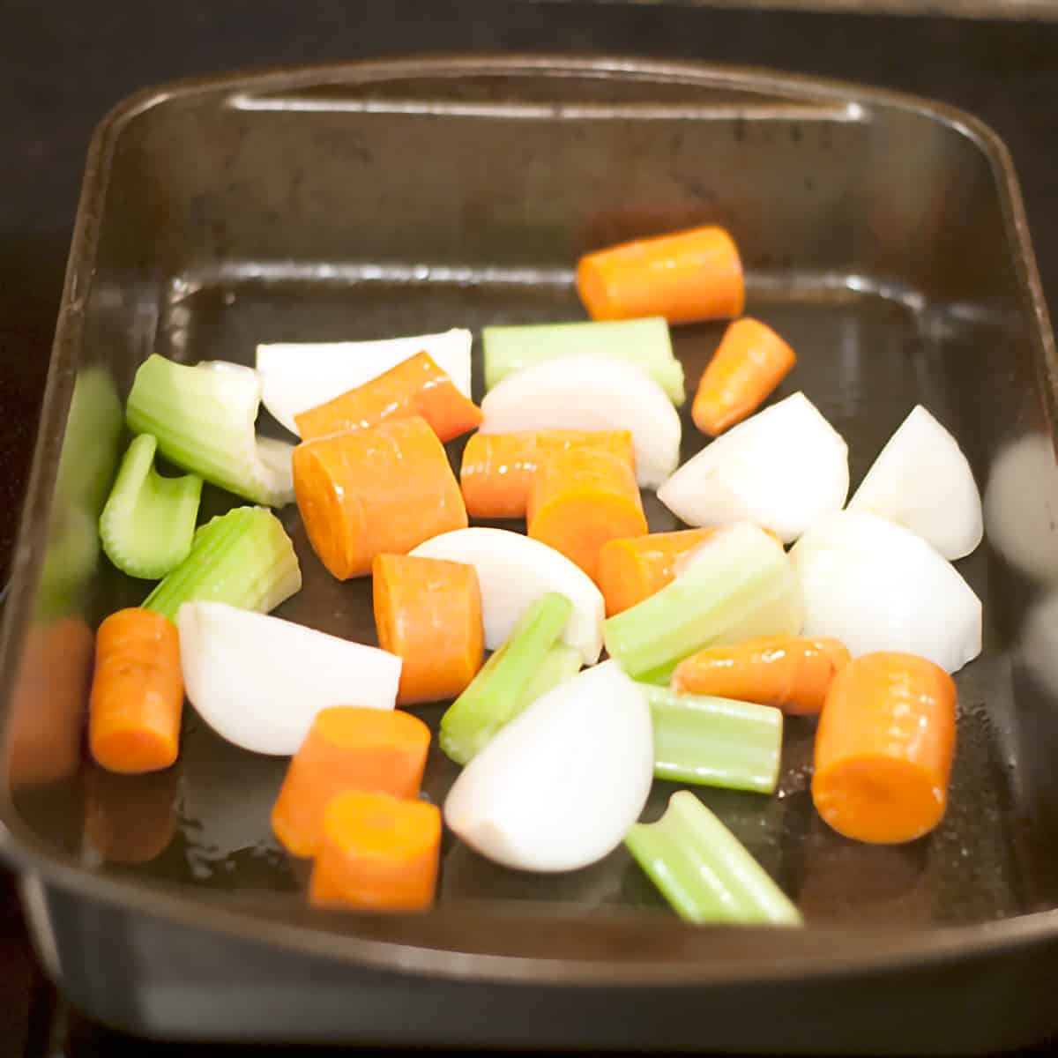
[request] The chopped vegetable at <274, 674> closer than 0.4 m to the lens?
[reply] no
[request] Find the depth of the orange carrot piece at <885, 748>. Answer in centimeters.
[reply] Around 56.4 cm.
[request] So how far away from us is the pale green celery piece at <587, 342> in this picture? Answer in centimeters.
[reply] Estimated at 69.9 cm.
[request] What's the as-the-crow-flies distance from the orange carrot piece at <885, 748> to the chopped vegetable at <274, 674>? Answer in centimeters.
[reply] ~16.5 cm
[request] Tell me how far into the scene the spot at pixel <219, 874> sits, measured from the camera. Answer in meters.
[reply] The spot at pixel <219, 874> sits about 0.559 m away.
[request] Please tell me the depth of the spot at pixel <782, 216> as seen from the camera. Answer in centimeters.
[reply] Close to 74.4 cm.
